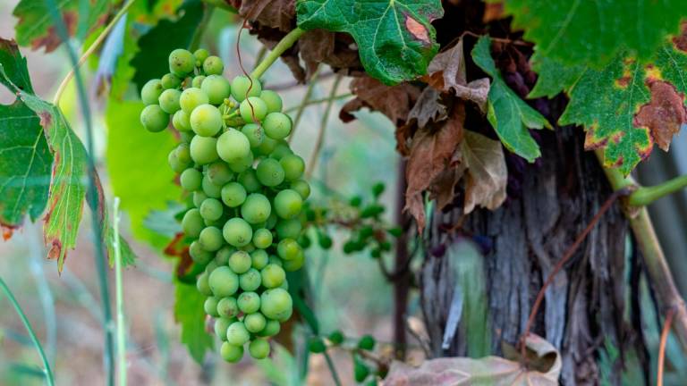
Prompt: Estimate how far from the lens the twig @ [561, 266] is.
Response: 73.7 cm

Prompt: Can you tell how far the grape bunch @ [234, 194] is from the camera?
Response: 59.0 cm

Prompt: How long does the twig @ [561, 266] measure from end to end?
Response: 12.7 cm

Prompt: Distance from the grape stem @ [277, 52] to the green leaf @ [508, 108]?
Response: 13.4 cm

